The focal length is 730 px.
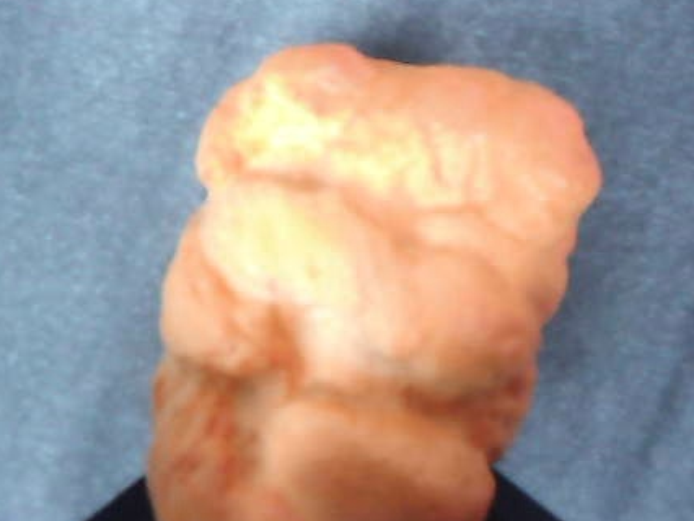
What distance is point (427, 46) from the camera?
0.135 meters

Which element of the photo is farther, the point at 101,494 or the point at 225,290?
the point at 101,494

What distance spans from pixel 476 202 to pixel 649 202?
0.058m

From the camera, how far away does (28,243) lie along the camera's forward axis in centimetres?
13.6

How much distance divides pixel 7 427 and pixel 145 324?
3.2 centimetres

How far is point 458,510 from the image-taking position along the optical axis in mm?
82

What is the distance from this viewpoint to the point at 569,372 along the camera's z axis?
0.430ft

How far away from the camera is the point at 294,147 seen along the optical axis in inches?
3.60

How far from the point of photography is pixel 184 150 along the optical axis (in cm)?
13.6

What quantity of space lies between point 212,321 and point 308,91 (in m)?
0.031

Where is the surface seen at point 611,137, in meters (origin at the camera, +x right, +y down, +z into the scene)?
(0.047, -0.022, 0.133)

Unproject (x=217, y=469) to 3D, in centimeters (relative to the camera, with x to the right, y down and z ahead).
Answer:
(-1.4, 2.3, 8.0)

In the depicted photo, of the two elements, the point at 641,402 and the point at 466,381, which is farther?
the point at 641,402

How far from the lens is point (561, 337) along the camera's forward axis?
0.131 m

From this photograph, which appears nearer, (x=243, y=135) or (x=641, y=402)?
(x=243, y=135)

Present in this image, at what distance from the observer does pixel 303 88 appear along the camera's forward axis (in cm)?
9.3

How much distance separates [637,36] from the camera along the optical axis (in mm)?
134

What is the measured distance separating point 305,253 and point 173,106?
6.6cm

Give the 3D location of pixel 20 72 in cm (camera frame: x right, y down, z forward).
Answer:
(-6.1, -3.5, 13.7)

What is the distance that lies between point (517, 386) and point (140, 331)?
2.92 inches

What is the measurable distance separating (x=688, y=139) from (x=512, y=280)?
0.066m
